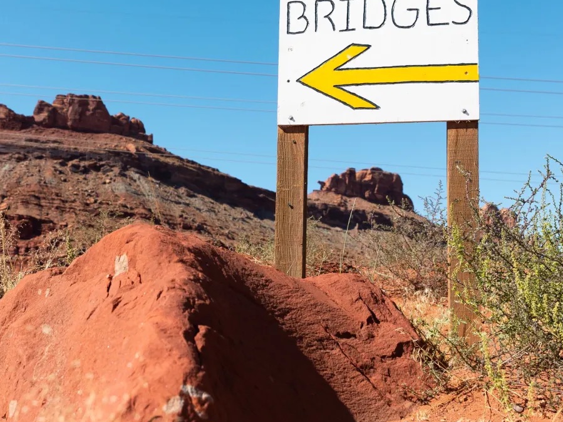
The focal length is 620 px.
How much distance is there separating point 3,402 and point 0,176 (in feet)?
92.1

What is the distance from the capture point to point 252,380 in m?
2.18

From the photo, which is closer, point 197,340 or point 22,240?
point 197,340

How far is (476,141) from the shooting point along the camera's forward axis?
12.8 ft

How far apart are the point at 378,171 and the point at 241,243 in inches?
2283

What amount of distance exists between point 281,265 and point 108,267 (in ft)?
4.95

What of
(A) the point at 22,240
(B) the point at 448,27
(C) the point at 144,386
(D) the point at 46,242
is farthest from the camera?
(A) the point at 22,240

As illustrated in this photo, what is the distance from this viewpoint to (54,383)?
7.36 ft

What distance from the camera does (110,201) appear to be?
25029mm

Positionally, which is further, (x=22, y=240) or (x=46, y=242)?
(x=22, y=240)

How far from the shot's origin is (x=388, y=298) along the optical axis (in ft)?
11.6

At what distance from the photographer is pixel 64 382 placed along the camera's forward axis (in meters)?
2.19

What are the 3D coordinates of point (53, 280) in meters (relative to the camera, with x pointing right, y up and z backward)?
(-1.17, -0.36, -3.11)

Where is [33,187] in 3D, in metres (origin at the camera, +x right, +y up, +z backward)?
(-10.09, 0.95, -24.58)

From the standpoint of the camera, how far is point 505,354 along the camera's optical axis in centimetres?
303

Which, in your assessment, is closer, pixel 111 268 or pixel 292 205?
pixel 111 268

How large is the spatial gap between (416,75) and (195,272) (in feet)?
7.19

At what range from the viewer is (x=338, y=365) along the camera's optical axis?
9.41ft

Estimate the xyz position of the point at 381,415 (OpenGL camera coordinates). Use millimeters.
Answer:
(426, -885, -2722)

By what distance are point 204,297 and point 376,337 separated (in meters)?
1.14

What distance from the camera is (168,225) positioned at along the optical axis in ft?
70.5

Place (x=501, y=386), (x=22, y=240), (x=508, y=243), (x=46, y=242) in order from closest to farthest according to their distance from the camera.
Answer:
(x=501, y=386) → (x=508, y=243) → (x=46, y=242) → (x=22, y=240)

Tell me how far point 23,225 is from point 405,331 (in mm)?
13373
